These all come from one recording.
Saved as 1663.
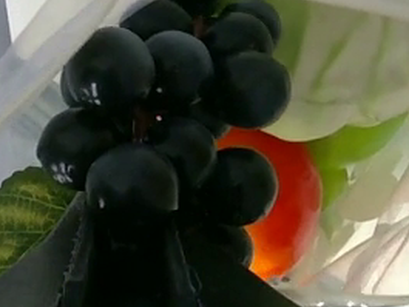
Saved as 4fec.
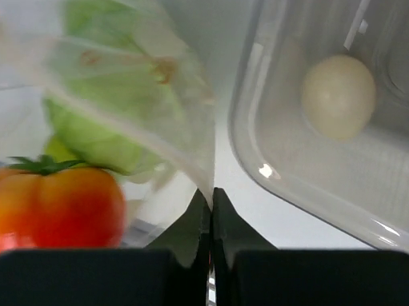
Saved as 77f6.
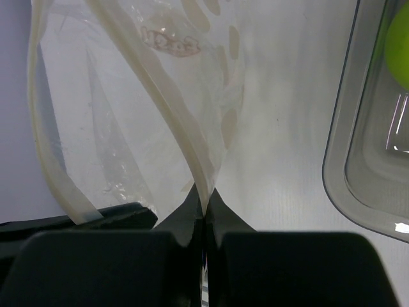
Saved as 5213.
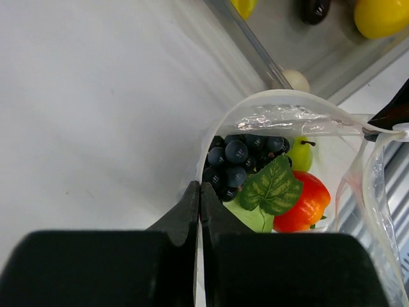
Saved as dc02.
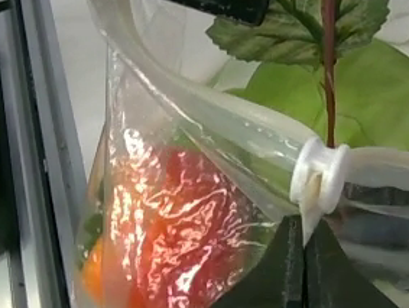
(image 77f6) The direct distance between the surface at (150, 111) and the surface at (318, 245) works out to 36 cm.
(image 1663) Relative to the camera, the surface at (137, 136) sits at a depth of 13 cm.
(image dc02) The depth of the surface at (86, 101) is 45 cm.
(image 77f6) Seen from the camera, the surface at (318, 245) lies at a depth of 3 cm.
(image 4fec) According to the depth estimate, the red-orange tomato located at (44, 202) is 16 cm from the camera.
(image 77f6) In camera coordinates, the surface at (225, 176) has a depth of 35 cm.
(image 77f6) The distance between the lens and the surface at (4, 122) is 54 cm.
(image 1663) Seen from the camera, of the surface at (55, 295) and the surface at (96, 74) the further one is the surface at (96, 74).
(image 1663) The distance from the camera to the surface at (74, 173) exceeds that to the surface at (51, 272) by 4 cm.
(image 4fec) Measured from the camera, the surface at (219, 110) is 31 cm away.
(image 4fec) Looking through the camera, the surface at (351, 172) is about 25 cm away.
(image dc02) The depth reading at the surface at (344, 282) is 10 cm.
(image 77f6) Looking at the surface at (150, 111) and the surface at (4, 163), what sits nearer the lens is the surface at (150, 111).
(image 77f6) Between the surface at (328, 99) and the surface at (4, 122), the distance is 63 cm.
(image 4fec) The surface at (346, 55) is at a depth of 23 cm.
